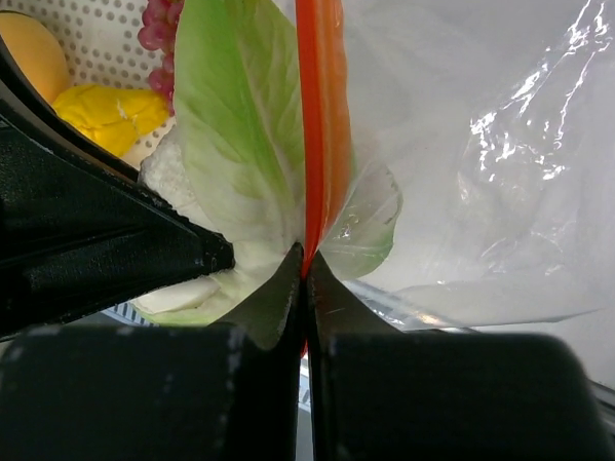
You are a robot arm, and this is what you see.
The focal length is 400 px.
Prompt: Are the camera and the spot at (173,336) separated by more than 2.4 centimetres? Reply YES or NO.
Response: YES

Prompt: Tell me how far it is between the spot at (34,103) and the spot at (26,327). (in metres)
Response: 0.07 metres

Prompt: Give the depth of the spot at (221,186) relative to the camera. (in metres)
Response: 0.15 metres

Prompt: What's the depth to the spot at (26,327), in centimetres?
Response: 13 centimetres

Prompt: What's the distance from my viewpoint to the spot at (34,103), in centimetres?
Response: 12 centimetres

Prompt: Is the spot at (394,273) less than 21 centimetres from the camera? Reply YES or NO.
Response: NO

